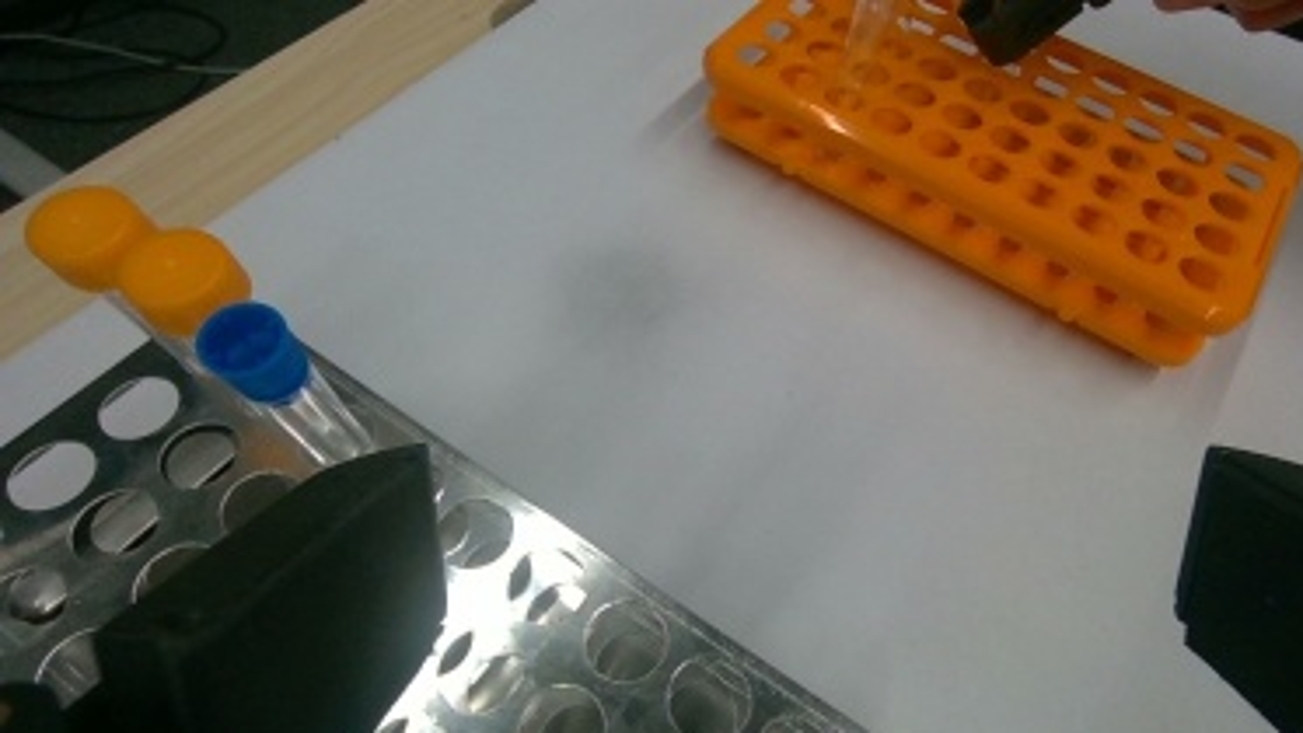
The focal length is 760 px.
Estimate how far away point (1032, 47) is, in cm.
31.6
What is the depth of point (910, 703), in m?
0.244
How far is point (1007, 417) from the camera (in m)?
0.303
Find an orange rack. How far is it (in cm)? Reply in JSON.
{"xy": [1102, 190], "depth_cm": 31.2}
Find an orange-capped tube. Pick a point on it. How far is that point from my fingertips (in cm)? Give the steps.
Where the fingertips would meet: at (809, 462), depth: about 11.2 cm
Orange-capped tube: at (183, 277), depth: about 15.2 cm
Forward = object depth - fingertip depth = 15.2 - 11.2 = 4.0 cm
Right of the fingertips: about -12.3 cm
Down from the fingertips: about -3.5 cm
Distance = sqrt(forward^2 + right^2 + down^2) = sqrt(4.0^2 + (-12.3)^2 + (-3.5)^2) = 13.4 cm
